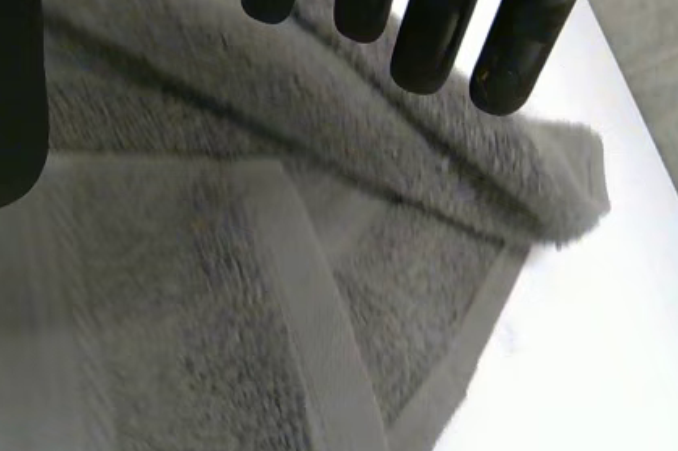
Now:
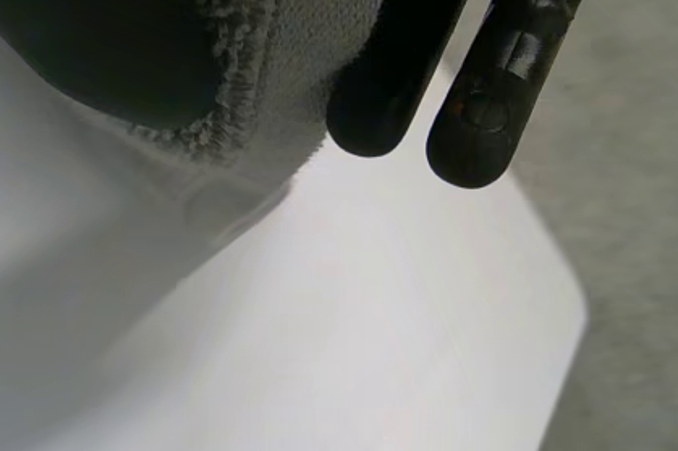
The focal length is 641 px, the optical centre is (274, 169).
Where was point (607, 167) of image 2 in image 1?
out of view
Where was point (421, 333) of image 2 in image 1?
out of view
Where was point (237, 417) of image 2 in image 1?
out of view
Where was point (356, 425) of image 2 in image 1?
out of view
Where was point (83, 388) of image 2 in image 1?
out of view
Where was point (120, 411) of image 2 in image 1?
out of view
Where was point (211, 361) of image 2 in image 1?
out of view
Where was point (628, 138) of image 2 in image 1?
out of view
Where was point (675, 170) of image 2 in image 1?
out of view
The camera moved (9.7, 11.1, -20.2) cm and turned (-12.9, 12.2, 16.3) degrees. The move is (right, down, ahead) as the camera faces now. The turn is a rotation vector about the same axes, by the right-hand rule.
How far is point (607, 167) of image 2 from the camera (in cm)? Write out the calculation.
Match in image 1: out of view, so can't triangulate
Depth by eye ≈ 69.9 cm
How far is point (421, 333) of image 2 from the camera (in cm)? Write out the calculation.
Match in image 1: out of view, so can't triangulate
Depth by eye ≈ 50.9 cm
